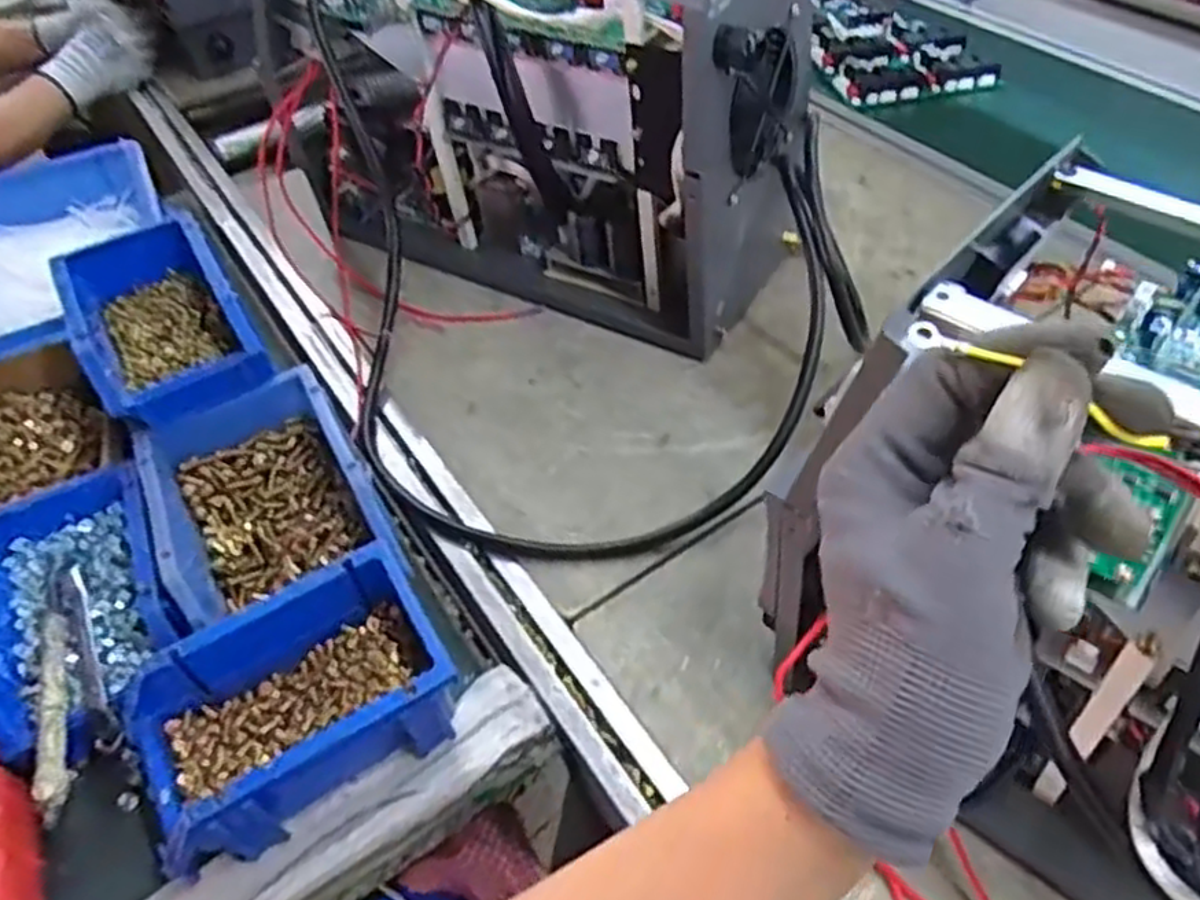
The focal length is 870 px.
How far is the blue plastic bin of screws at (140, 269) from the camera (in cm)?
61.8
